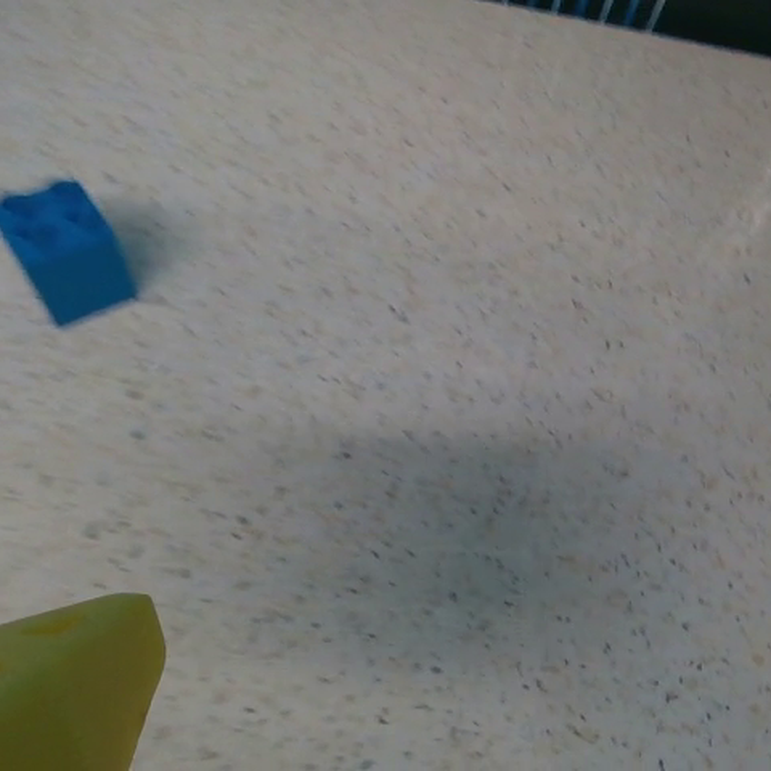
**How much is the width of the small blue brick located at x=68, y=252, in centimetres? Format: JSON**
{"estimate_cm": 3}

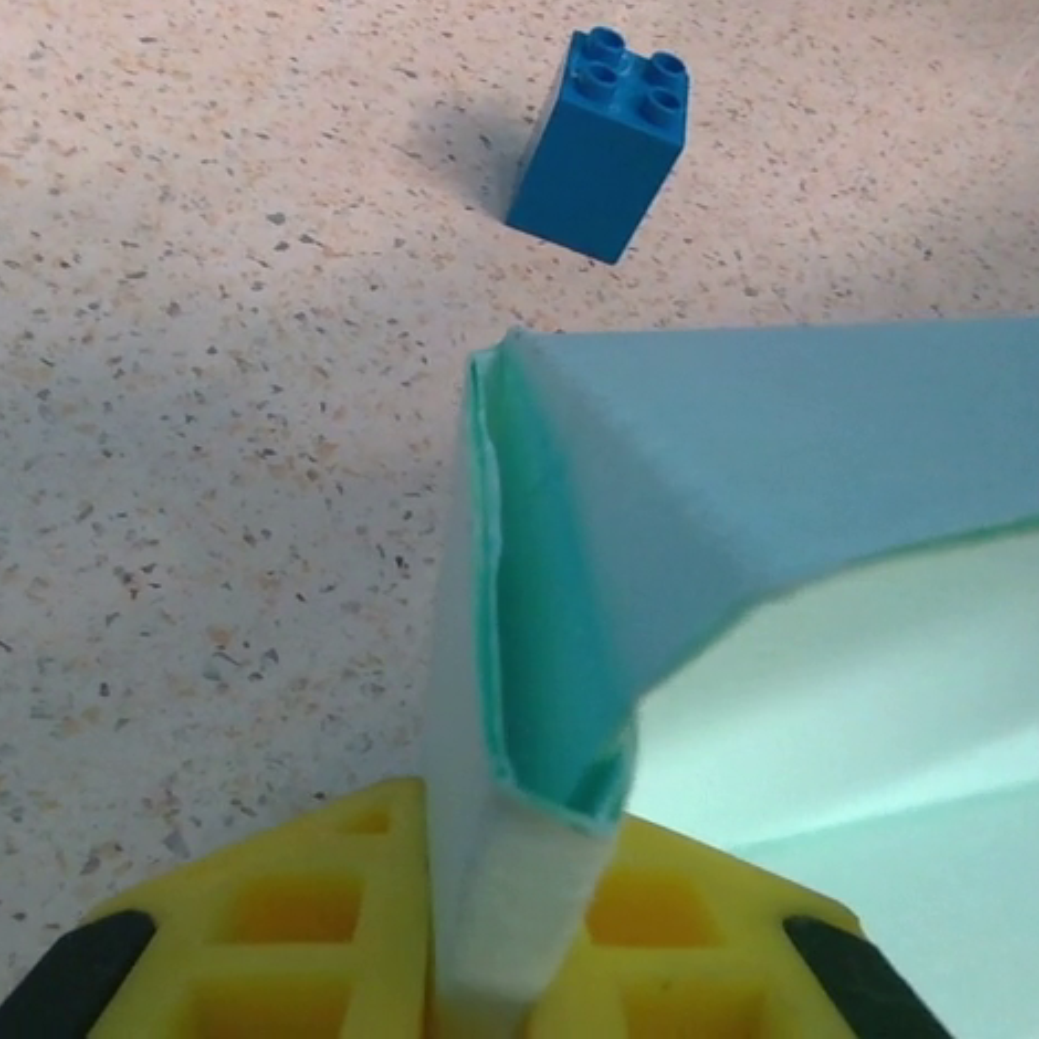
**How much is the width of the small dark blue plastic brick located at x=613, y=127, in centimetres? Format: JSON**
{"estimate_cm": 3}

